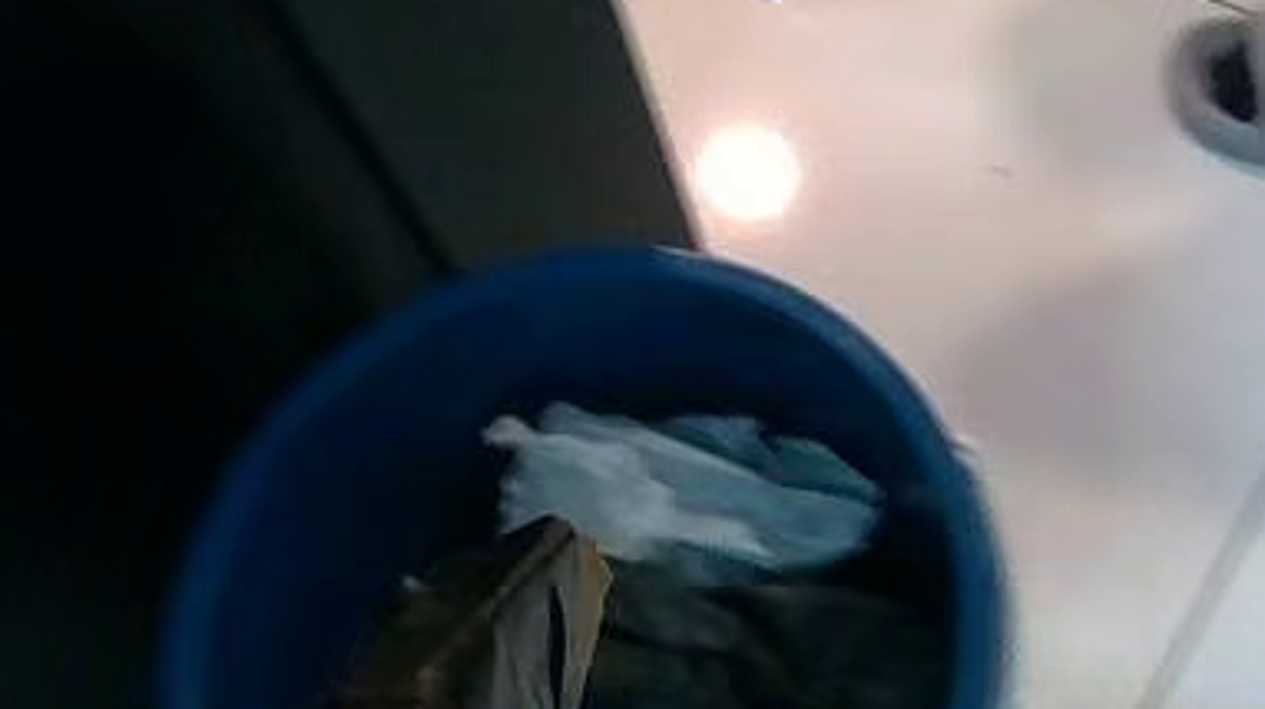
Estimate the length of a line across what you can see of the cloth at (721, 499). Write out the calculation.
Physical span ≈ 15.5 cm
Opposite edges: (504, 483), (877, 512)
Span in the image = √((877 - 504)² + (512 - 483)²) = 374 px
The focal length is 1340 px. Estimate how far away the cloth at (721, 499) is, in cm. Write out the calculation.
Distance from the camera = focal length × physical span / span in the image = 1340 × 15.5 / 374 = 55.5 cm
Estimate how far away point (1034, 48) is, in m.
0.874
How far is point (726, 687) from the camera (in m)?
0.542
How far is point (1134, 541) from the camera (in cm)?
72.4
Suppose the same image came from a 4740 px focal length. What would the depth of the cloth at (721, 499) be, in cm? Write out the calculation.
Distance from the camera = focal length × physical span / span in the image = 4740 × 15.5 / 374 = 196.4 cm
